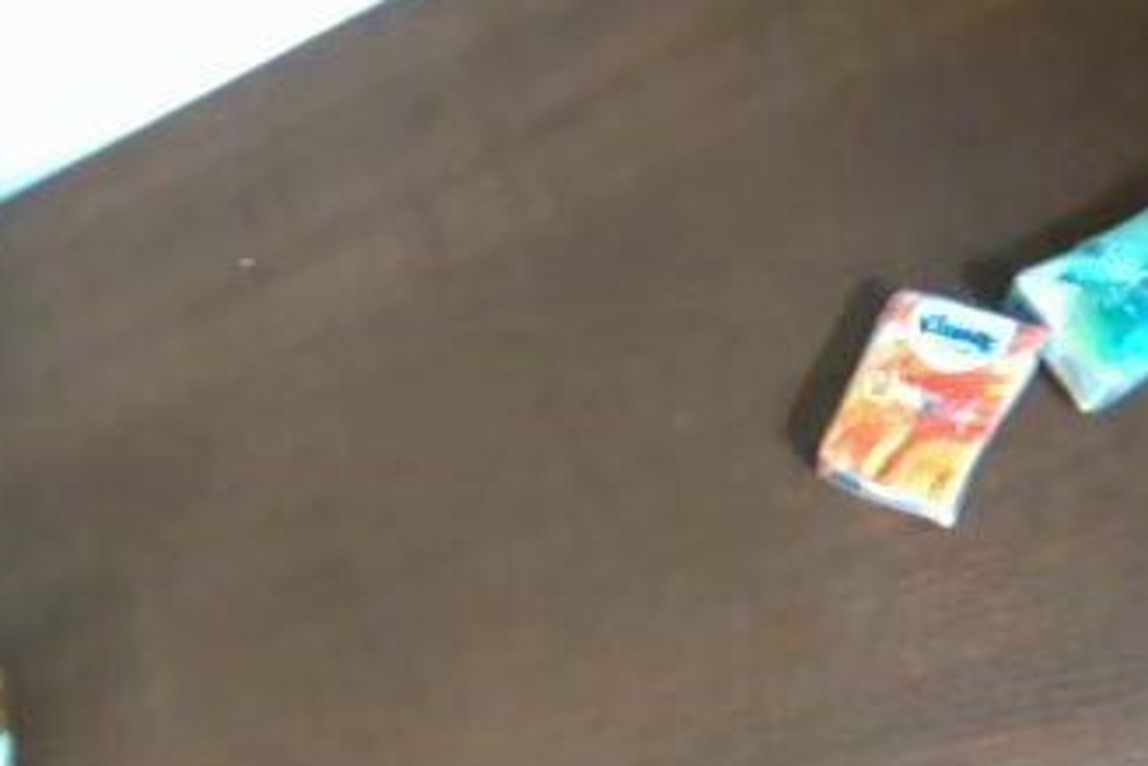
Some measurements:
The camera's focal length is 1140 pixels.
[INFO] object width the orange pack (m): 0.050
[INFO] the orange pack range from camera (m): 0.402
